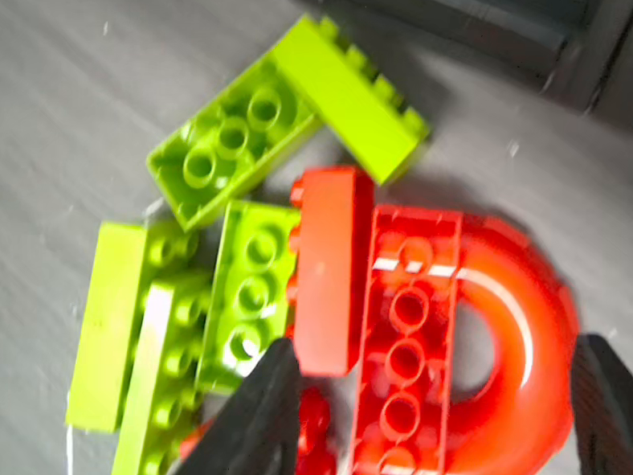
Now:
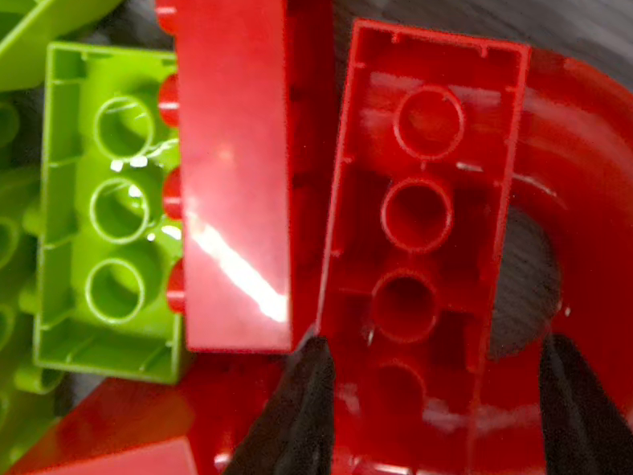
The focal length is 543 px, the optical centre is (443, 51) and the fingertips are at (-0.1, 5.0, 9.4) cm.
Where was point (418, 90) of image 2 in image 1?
[408, 241]
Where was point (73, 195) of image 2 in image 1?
[224, 288]
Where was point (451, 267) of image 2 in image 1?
[429, 342]
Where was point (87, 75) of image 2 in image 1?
[241, 220]
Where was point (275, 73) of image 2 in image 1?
[347, 230]
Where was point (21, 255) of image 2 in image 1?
[199, 320]
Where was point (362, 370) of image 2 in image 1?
[382, 402]
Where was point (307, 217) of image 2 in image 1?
[356, 308]
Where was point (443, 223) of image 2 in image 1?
[422, 315]
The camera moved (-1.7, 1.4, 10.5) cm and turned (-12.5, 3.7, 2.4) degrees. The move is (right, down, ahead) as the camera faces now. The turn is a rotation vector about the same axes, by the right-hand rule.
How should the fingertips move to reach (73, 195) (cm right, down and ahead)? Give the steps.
Match in image 1: (224, 288)
Lens distortion: small
With the camera's turn undone = (224, 288) rotated by (12.5, -3.7, -2.4) degrees = (206, 171)
Parallax in x = 206 - 73 = 133 px
Pixels from centre = 206 - 443 = -237 px
Depth = (focal length * move right - pixels from centre * move ahead) / parallax = (543 * (-1.7) - (-237) * 10.5) / 133 = (-923.1 - (-2488.5)) / 133 = 1565.4 / 133 = 11.8 cm
Right of the camera ~ -8.0 cm
Down from the camera ~ 2.9 cm
From the fingertips = (right, down, depth) - fingertips = (-8.0, 2.9, 11.8) - (-0.1, 5.0, 9.4) = (-7.9, -2.1, 2.4) cm
Would the fingertips close on that exact spot? no
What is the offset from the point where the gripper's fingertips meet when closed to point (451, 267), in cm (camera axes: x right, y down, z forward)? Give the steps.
Match in image 1: (429, 342)
Lens distortion: small, but non-square pixels can throw off triangulation
Depth ~ 10.3 cm
Right of the camera ~ 0.2 cm
Down from the camera ~ 3.8 cm
From the fingertips = (right, down, depth) - fingertips = (0.2, 3.8, 10.3) - (-0.1, 5.0, 9.4) = (0.3, -1.2, 0.9) cm
Would the fingertips close on that exact spot? maybe
